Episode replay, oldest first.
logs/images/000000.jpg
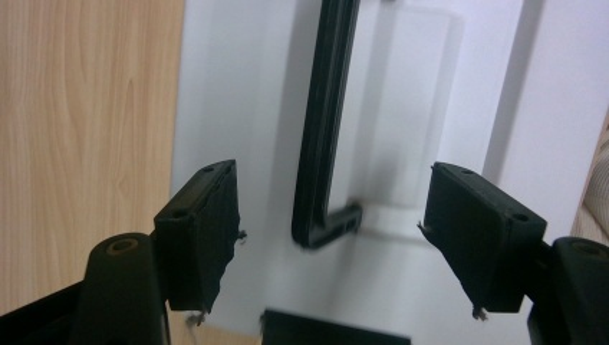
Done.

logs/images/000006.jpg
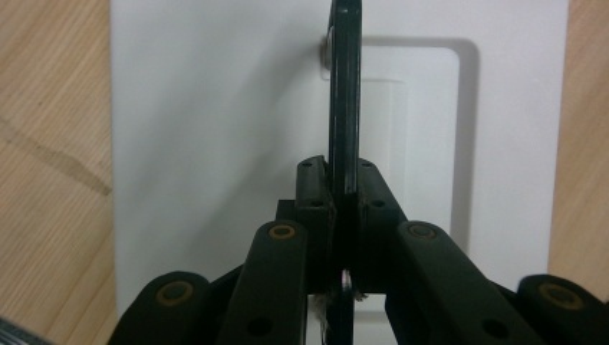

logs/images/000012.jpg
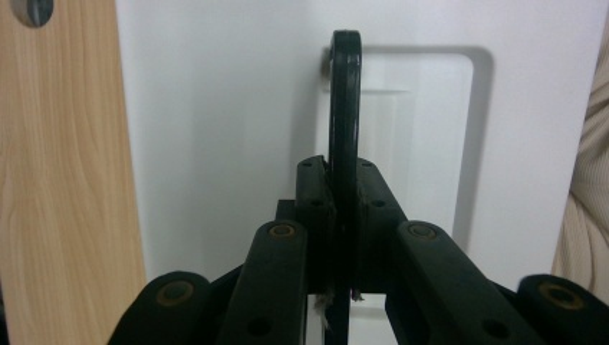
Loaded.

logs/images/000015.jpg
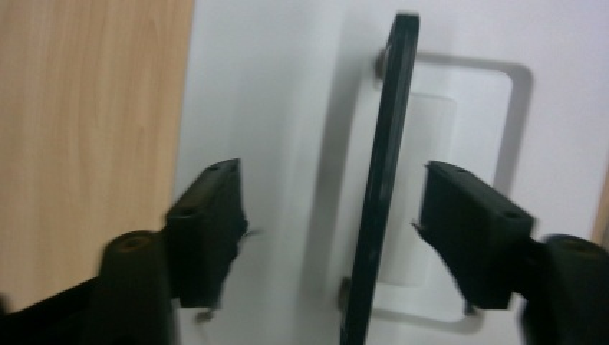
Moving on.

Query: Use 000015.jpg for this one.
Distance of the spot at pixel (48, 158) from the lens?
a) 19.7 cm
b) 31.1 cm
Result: b)
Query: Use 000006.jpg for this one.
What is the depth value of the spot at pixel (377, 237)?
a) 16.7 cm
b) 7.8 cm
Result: b)
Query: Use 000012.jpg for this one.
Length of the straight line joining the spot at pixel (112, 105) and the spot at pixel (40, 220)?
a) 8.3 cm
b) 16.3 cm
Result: b)
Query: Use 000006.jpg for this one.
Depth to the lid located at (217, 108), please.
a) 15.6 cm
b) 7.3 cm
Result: a)
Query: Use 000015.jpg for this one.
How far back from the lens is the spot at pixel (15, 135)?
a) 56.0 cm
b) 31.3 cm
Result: b)
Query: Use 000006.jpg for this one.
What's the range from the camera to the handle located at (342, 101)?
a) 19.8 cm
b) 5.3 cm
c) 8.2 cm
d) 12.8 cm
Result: c)
